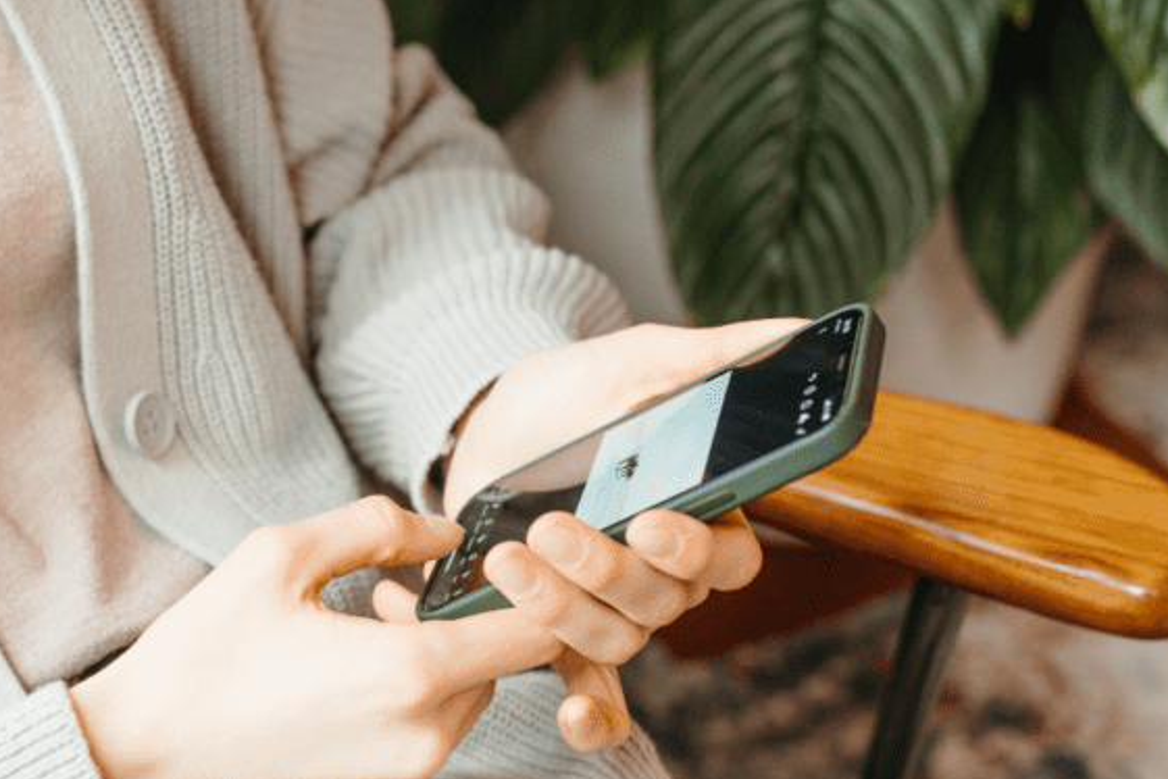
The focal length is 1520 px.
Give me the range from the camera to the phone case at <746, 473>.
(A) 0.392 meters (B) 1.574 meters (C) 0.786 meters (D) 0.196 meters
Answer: A
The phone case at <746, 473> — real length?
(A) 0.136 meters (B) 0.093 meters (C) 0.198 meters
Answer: A
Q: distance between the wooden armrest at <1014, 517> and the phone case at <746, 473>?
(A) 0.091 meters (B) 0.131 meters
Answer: B
